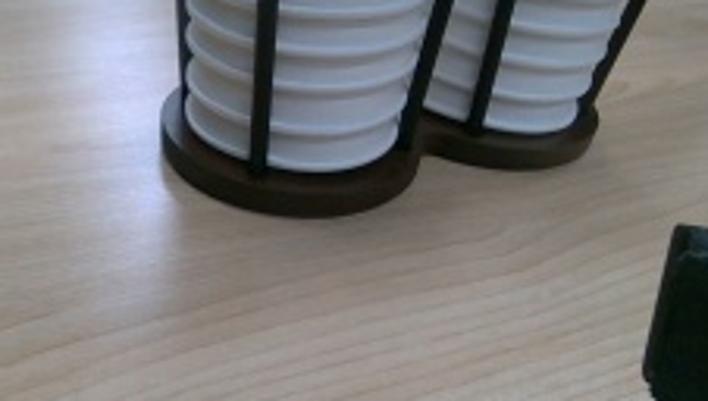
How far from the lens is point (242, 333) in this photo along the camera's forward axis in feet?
0.641

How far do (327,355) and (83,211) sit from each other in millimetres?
102

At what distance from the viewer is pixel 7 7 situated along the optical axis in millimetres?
372

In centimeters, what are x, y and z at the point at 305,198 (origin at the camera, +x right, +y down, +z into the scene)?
(-1.8, 0.0, 24.3)

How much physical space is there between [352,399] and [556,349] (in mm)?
68

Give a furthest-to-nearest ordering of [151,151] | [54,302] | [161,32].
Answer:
[161,32] → [151,151] → [54,302]

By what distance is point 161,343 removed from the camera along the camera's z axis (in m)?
0.186

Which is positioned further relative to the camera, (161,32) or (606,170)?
(161,32)

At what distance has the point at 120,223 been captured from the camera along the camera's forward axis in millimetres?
227

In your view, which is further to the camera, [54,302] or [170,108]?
[170,108]

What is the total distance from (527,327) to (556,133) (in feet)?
0.387

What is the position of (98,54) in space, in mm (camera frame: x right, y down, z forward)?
(-131, -75, 337)

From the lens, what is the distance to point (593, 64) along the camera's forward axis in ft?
0.998

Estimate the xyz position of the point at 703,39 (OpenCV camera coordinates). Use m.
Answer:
(0.224, -0.105, 0.495)

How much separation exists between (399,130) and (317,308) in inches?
3.62

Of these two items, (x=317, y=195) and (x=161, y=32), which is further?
(x=161, y=32)

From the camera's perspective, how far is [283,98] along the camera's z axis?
0.754 feet

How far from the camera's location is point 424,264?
0.782 ft

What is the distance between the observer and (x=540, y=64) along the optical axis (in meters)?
0.285

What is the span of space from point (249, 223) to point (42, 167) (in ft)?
0.279

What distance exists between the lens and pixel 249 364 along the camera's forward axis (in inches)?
7.32

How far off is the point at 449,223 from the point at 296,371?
0.319 ft

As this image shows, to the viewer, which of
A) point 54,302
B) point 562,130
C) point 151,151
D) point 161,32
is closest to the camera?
point 54,302
